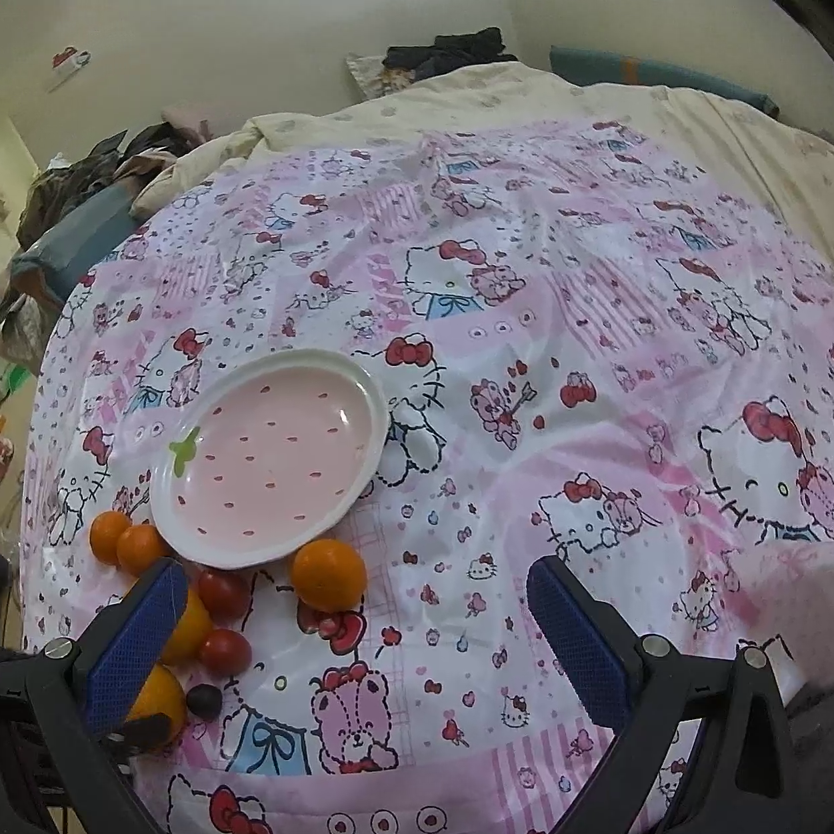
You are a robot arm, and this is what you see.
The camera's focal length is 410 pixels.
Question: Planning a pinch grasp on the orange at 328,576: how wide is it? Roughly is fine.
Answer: 4 cm

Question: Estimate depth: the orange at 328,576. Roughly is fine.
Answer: 22 cm

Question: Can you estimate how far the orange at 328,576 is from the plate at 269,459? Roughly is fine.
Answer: 13 cm

